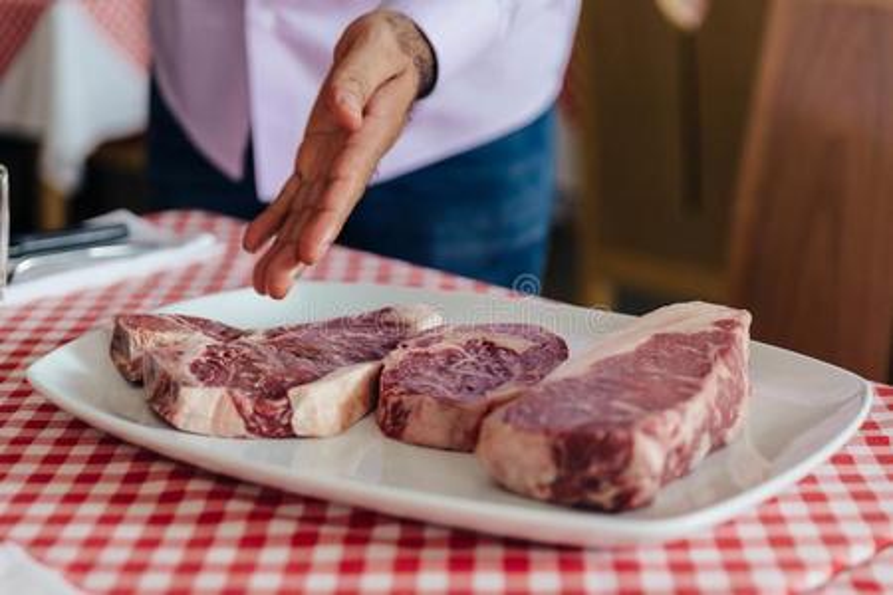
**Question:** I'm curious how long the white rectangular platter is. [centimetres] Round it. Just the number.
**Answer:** 40

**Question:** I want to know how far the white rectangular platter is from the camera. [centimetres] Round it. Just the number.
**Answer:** 113

